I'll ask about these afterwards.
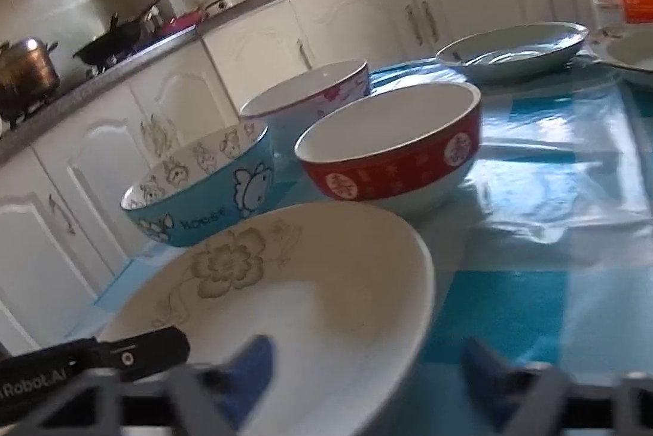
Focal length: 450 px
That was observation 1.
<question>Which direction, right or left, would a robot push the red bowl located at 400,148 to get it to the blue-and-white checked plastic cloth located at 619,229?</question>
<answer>right</answer>
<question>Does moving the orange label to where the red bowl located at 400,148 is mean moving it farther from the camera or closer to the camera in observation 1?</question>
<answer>closer</answer>
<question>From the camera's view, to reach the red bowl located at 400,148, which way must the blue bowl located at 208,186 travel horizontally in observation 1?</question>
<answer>right</answer>
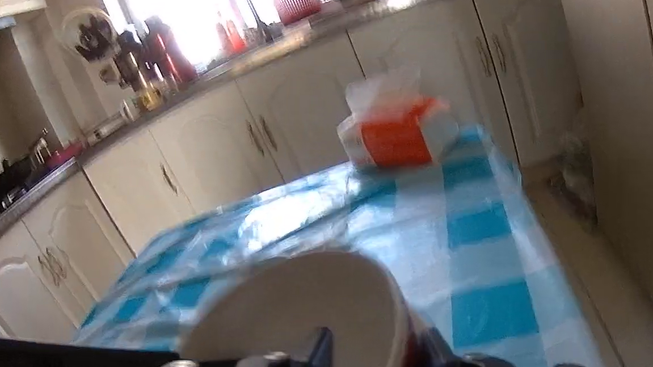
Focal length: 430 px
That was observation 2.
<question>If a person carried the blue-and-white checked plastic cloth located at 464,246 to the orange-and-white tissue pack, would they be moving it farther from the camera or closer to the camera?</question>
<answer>farther</answer>
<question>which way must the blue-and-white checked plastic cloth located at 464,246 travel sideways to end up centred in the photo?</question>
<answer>left</answer>
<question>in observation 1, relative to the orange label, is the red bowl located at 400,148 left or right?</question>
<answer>left</answer>
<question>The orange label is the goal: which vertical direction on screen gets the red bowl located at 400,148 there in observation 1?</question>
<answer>up</answer>
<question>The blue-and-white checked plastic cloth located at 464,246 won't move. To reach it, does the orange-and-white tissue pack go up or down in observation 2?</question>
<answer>down</answer>
